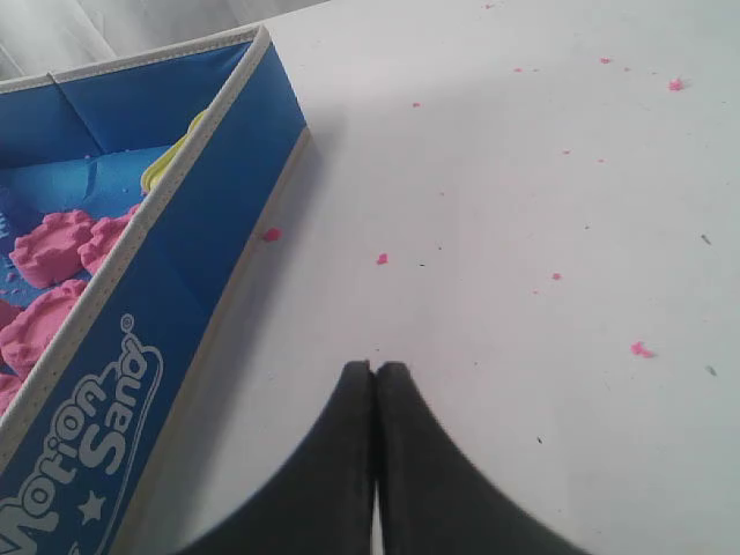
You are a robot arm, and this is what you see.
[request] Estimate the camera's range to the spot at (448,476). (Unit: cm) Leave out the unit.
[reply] 7.6
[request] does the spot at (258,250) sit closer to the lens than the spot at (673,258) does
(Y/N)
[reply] N.
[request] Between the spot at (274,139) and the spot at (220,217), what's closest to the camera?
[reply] spot at (220,217)
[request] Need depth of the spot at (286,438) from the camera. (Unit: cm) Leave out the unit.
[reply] 26.3
